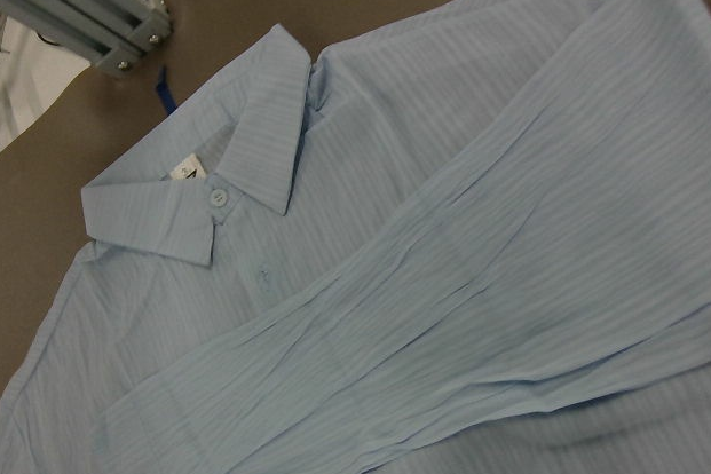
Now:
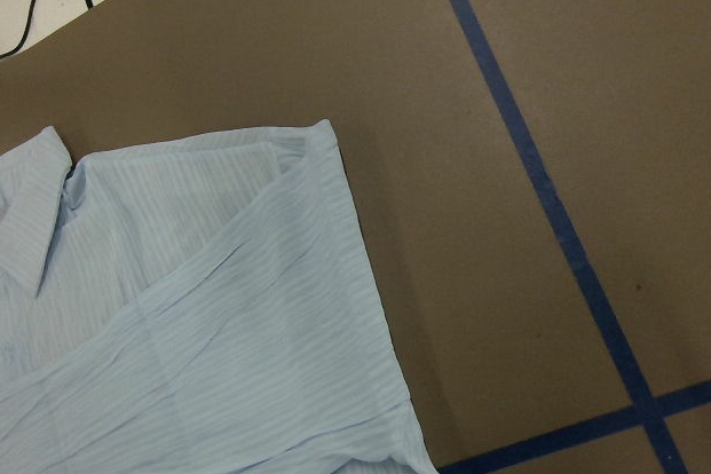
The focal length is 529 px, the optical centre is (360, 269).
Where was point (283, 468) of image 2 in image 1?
[672, 349]
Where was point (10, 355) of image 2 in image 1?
[266, 279]
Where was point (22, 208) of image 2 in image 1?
[253, 122]
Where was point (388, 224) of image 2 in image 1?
out of view
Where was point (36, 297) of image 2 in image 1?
[284, 213]
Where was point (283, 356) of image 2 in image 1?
[638, 220]
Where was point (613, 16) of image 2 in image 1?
out of view
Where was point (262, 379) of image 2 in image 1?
[613, 251]
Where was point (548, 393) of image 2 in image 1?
out of view
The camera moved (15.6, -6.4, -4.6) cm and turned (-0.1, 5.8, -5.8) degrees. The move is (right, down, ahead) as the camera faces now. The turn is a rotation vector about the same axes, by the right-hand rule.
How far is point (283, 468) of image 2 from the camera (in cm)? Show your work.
Match in image 1: (672, 349)
Lens distortion: small
With the camera's turn undone = (672, 349) rotated by (0.1, -5.8, 5.8) degrees = (595, 371)
Shift in x = 595 − 283 = 312 px
Pixels from centre = 595 − 360 = 235 px
Depth = (focal length × move right − pixels from centre × move ahead) ÷ shift = (529 × 15.6 − 235 × (-4.6)) ÷ 312 = (8252.4 − (-1081)) ÷ 312 = 9333.4 ÷ 312 = 29.9 cm
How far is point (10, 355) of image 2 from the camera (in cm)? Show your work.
Match in image 1: (266, 279)
Lens distortion: small
With the camera's turn undone = (266, 279) rotated by (0.1, -5.8, 5.8) degrees = (209, 266)
Shift in x = 209 − 10 = 199 px
Pixels from centre = 209 − 360 = -151 px
Depth = (focal length × move right − pixels from centre × move ahead) ÷ shift = (529 × 15.6 − (-151) × (-4.6)) ÷ 199 = (8252.4 − 694.6) ÷ 199 = 7557.8 ÷ 199 = 38.0 cm
